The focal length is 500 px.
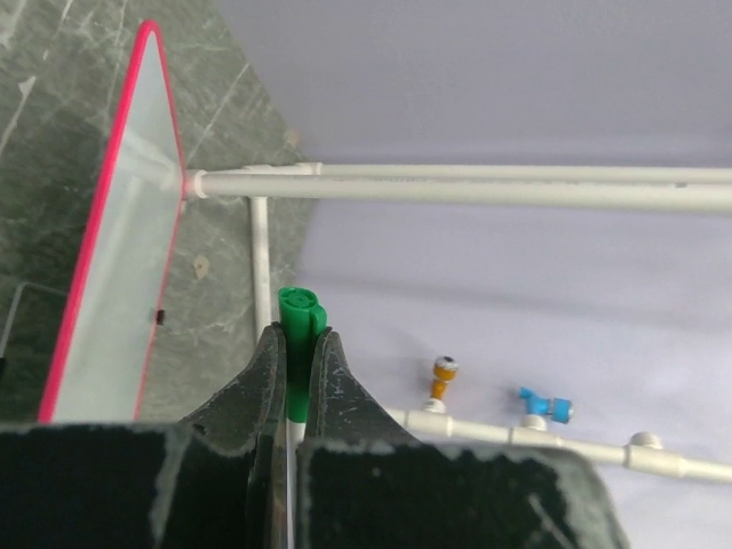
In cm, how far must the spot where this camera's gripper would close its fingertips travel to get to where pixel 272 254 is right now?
73.3

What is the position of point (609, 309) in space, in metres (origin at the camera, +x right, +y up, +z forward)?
(0.415, -0.060, 0.876)

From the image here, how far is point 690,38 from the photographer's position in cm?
62.3

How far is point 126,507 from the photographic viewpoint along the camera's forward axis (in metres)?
0.03

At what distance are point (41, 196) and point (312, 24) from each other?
428 millimetres

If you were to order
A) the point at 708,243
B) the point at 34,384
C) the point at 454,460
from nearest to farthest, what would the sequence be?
1. the point at 454,460
2. the point at 34,384
3. the point at 708,243

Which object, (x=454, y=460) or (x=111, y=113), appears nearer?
(x=454, y=460)

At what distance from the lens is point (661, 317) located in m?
0.85

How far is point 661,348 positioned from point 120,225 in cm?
84.7

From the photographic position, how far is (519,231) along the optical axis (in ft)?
3.13

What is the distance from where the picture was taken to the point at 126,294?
0.37 m

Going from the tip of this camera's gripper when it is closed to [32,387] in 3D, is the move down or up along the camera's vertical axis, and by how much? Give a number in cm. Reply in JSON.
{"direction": "down", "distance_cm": 8.4}

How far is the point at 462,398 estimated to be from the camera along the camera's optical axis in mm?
873

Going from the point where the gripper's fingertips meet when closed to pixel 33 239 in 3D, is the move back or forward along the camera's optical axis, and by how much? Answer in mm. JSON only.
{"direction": "forward", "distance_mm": 267}

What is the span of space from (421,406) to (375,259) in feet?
0.98

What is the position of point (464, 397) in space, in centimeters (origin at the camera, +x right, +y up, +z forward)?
(17.0, -21.4, 87.3)

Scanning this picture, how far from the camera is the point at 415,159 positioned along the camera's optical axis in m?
0.94

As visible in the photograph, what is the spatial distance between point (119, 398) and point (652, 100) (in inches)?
30.67

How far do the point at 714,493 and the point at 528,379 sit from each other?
0.30 m

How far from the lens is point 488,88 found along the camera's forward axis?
0.74m

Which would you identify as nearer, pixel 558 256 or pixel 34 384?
pixel 34 384

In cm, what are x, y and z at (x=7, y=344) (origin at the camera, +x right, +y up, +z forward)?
(-30.5, -6.0, 39.5)

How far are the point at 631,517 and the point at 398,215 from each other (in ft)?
2.12

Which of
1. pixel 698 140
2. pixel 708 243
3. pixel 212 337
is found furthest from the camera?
pixel 708 243

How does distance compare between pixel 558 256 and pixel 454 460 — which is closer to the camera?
pixel 454 460

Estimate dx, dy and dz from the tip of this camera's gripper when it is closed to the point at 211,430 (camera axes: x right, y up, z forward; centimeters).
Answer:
(-0.6, -0.5, -7.7)

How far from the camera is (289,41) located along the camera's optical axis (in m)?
0.70
